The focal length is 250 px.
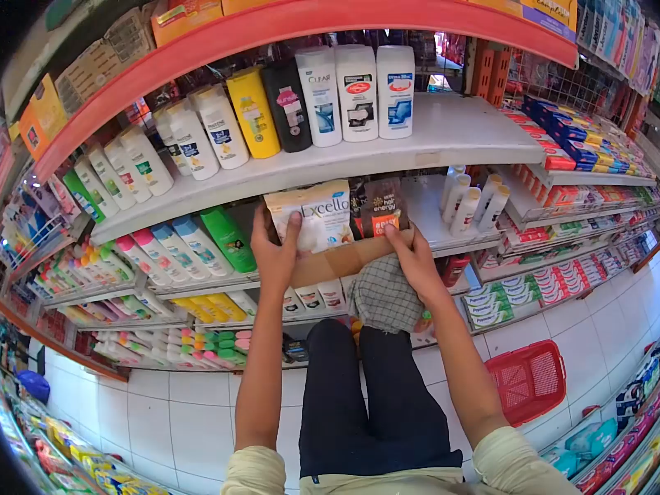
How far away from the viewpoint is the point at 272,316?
345 mm

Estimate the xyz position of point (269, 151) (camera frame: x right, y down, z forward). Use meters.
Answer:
(-0.087, -0.135, 0.332)

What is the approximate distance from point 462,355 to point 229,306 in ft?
1.925

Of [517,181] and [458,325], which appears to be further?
[517,181]

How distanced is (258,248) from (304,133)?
0.178 m

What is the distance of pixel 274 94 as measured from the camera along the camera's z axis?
0.267 meters

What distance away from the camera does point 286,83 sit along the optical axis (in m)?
0.259

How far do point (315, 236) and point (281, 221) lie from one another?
0.179 ft

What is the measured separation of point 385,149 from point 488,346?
104.3cm

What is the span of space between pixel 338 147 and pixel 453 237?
332 mm

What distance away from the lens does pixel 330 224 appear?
37.0 cm

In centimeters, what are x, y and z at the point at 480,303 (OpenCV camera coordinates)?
(61.1, 23.0, 88.5)

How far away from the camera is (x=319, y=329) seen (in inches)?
22.73

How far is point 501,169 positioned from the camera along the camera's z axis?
22.11 inches

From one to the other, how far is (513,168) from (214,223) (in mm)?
742

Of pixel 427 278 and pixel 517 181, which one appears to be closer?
pixel 427 278

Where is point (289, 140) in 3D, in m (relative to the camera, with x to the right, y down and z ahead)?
(-0.057, -0.148, 0.327)

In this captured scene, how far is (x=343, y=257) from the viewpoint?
0.385 metres

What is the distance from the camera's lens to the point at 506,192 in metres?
0.420

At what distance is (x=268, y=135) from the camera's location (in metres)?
0.313
